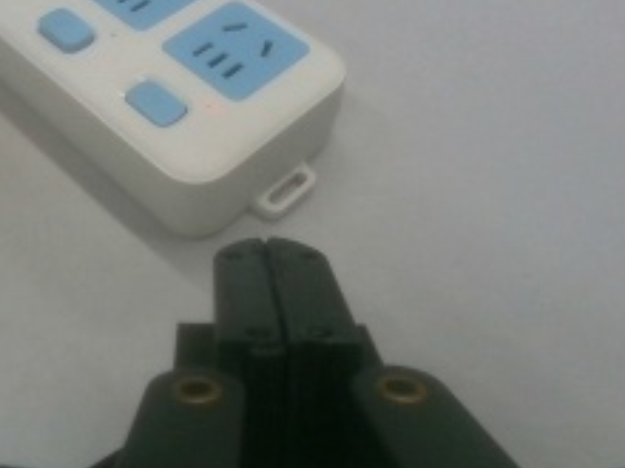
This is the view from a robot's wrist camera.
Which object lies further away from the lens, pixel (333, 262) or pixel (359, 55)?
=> pixel (359, 55)
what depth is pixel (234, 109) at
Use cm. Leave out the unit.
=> 17.6
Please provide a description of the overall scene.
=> A white power strip with light blue socket panels and switches lies on a plain, pale surface in the upper left. A dark gripper with two brass-coloured circular fittings extends upward from the bottom edge. The remainder of the surface in view is empty, and the image is slightly blurred.
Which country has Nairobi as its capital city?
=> Kenya.
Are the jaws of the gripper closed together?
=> Yes, they are closed.
